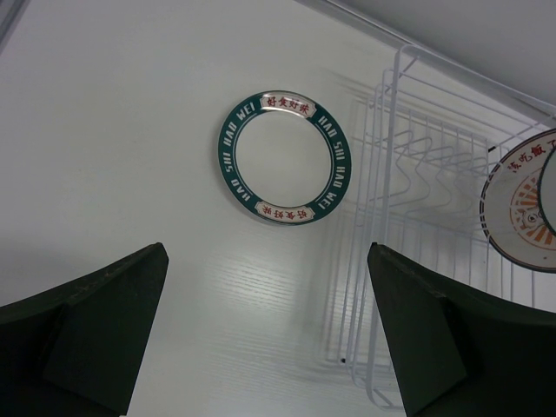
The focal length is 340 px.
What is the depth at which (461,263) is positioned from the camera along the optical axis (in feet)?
1.675

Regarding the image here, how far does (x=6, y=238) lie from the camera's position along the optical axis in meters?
0.333

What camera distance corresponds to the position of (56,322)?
2.96 inches

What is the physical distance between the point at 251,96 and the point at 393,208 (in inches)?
9.93

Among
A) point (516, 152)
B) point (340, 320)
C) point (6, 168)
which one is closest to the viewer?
point (6, 168)

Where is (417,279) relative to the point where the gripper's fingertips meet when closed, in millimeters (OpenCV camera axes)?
(46, 2, -50)

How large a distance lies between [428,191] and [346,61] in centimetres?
23.4

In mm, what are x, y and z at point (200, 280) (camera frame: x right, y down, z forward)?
(-92, 80, 384)

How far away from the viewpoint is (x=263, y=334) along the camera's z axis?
0.395 meters

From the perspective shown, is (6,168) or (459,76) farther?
(459,76)

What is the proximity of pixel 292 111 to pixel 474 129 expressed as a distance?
0.334 metres

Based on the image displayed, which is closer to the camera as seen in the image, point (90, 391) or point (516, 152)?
point (90, 391)

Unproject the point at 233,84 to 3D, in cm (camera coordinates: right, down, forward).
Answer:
(-6.3, -16.2, 44.4)

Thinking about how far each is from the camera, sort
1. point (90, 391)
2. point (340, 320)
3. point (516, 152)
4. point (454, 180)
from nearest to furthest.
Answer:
1. point (90, 391)
2. point (340, 320)
3. point (516, 152)
4. point (454, 180)

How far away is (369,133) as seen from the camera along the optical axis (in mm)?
501

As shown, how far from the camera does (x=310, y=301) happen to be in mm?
422

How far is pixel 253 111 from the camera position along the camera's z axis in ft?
1.438

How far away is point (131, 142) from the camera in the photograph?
38.9 centimetres

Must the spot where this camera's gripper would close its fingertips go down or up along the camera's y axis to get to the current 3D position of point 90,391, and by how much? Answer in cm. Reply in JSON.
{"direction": "down", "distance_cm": 3.0}

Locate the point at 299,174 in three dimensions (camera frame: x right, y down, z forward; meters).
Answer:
(0.024, -0.046, 0.448)

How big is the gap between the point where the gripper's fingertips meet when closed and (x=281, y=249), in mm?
275

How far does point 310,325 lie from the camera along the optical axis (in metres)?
0.416

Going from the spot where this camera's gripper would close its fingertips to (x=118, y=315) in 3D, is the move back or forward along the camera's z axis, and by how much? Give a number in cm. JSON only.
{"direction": "back", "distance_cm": 4.5}

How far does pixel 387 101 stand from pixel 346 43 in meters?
0.108

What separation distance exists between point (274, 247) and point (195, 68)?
0.248m

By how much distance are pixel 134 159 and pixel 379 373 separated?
0.400 meters

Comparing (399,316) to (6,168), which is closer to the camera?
(399,316)
